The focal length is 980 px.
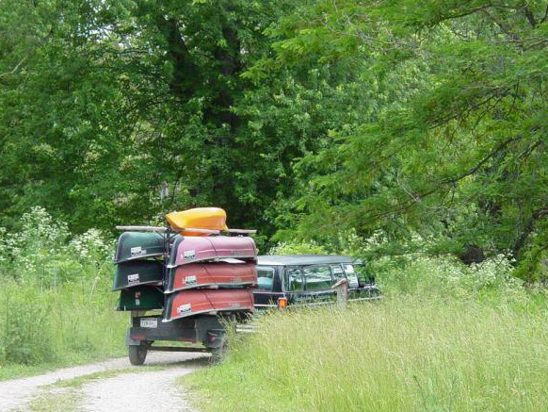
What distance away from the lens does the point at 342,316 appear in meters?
13.2

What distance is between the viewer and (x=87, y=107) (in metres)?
30.3

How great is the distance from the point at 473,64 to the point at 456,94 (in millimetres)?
885

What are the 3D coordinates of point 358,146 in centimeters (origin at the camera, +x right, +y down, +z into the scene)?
(144, -101, 1674)

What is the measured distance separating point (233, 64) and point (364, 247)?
14.5m

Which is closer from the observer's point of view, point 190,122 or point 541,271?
point 541,271

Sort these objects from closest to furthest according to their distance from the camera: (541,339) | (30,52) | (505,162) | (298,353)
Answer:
1. (541,339)
2. (298,353)
3. (505,162)
4. (30,52)

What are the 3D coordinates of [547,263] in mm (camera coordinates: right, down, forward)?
(4974, 1044, 17768)

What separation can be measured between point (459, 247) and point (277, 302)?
12.3ft

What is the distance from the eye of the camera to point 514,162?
55.1 ft

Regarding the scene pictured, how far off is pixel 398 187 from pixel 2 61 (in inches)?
756

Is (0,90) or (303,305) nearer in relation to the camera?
(303,305)

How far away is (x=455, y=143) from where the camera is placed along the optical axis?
20.3 m

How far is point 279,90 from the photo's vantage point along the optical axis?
30627mm

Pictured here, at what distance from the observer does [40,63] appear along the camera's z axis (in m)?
31.2

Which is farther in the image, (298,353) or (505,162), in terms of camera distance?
(505,162)

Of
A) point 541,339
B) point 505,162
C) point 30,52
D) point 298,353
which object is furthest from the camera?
point 30,52

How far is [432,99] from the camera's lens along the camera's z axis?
1653 centimetres

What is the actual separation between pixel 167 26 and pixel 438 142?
15043 millimetres

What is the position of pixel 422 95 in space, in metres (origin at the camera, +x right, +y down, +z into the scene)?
(2.55, -1.90, 16.92)

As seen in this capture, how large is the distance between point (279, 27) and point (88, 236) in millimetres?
11131

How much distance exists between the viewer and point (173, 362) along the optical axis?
1938cm

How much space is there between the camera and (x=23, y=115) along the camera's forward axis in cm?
3256
